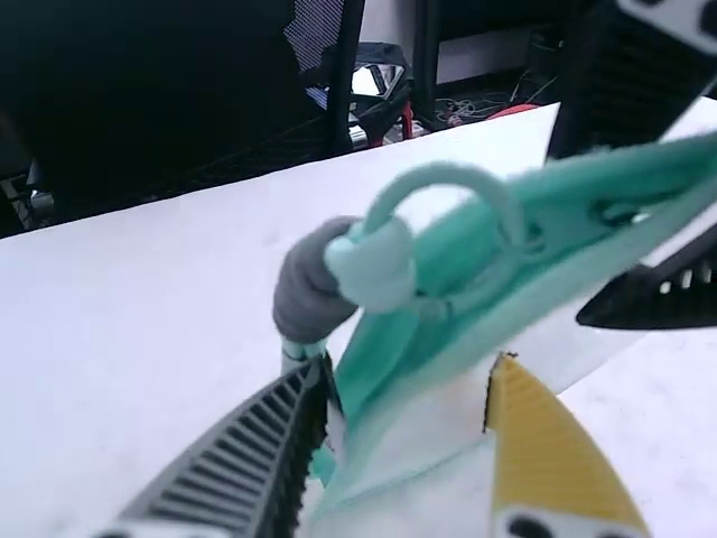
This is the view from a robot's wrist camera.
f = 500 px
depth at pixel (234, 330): 13.1in.
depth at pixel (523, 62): 93.0in.
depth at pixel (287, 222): 16.6in.
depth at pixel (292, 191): 18.1in.
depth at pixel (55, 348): 12.9in.
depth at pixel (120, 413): 11.3in.
